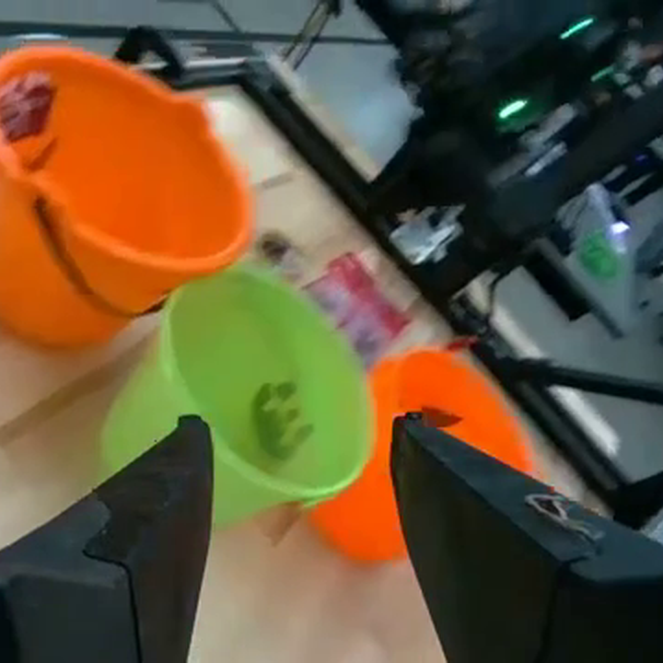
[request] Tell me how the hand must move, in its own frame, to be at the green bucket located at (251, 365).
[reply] 1.0 centimeters left, then 10.9 centimeters down, then 29.8 centimeters forward
